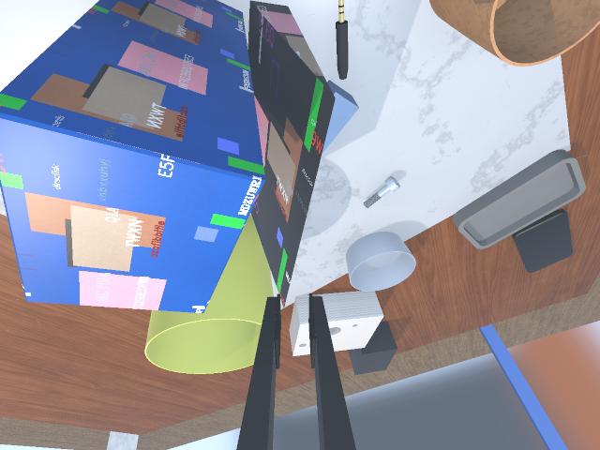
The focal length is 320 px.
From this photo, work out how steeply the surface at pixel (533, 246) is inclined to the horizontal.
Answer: 0°
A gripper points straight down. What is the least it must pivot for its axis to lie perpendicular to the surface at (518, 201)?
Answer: 0°
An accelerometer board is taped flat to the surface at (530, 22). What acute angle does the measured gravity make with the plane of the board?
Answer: 1°
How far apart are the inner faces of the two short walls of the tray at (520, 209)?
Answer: 4.7 inches
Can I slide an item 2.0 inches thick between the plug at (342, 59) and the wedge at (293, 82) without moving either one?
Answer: No
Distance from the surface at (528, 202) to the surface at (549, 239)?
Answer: 4.5 inches
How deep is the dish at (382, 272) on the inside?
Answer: 1.1 inches
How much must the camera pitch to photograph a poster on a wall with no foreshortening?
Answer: 42°
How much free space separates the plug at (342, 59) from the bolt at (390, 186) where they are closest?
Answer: 4.5 inches
